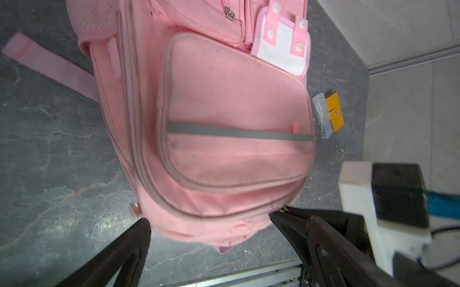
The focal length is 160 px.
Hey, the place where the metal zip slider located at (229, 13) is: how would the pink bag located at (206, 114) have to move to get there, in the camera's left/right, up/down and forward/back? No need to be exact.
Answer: right by 2 cm; up by 11 cm; forward by 3 cm
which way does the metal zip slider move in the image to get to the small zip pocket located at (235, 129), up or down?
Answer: down
